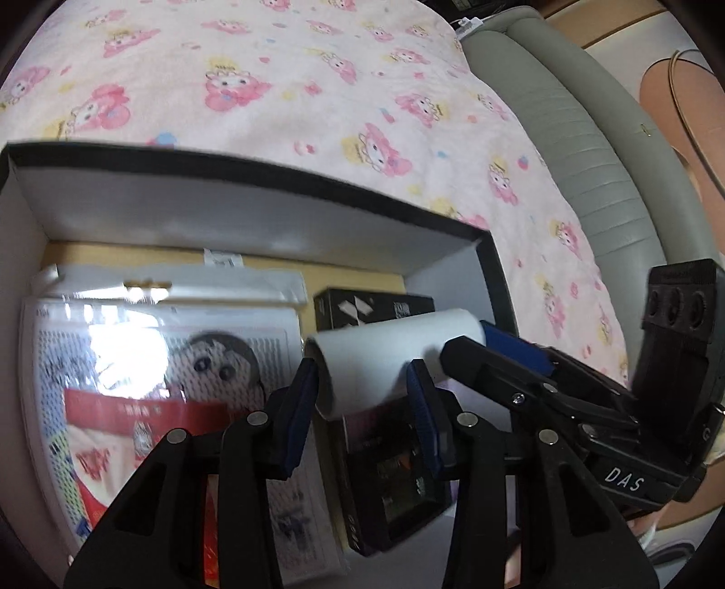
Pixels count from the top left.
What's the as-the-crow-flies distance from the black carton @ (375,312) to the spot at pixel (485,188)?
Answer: 11.6 inches
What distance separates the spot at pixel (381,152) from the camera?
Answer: 11.9 inches
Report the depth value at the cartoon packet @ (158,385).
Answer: 3.9 inches
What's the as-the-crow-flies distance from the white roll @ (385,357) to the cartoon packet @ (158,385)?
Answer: 4.2 inches
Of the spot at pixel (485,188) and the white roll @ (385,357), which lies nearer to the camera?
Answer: the white roll @ (385,357)
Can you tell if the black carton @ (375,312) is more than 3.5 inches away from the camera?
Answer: yes
